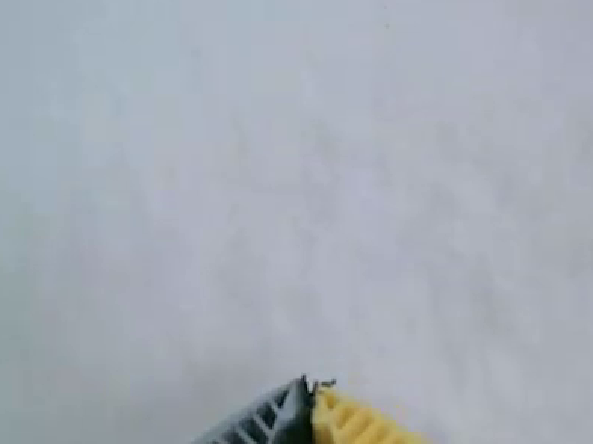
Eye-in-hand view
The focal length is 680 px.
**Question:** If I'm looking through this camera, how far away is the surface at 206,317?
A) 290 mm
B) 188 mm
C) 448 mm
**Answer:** B) 188 mm

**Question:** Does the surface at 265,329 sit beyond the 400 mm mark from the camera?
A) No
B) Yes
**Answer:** A) No

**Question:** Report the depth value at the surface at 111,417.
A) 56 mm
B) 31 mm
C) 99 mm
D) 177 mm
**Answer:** D) 177 mm

